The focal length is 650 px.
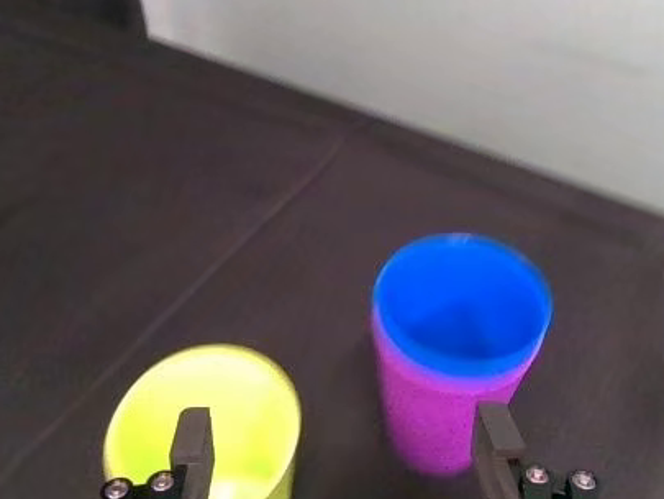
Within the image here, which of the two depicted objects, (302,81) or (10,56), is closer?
(10,56)

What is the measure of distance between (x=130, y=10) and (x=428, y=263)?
2.197ft

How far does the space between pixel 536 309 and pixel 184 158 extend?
0.968 feet

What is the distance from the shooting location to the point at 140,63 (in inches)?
22.11

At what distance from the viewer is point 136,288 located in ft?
1.223

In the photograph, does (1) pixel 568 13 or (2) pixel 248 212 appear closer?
(2) pixel 248 212

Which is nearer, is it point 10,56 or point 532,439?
point 532,439

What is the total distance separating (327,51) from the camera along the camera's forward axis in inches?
32.82

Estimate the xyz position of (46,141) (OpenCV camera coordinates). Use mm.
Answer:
(-218, -82, 479)

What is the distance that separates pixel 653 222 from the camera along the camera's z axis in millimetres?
404

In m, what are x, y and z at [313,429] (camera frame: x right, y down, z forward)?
(-0.009, 0.085, 0.309)

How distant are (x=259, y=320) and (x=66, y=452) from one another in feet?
0.379

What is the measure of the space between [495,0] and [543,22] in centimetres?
5.4

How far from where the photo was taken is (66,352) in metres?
0.341

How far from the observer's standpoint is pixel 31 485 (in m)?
0.289

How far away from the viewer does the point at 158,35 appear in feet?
3.350

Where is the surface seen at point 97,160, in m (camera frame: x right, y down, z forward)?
(-0.171, -0.065, 0.461)

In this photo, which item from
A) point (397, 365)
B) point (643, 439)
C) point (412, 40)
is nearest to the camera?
point (397, 365)

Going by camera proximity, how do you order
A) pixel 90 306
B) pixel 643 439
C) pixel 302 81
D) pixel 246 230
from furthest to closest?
pixel 302 81 > pixel 246 230 > pixel 90 306 > pixel 643 439

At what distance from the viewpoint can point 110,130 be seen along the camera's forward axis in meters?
0.488

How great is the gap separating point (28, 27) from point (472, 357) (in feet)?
1.833

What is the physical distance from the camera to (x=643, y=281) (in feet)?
1.219

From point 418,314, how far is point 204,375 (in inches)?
3.90
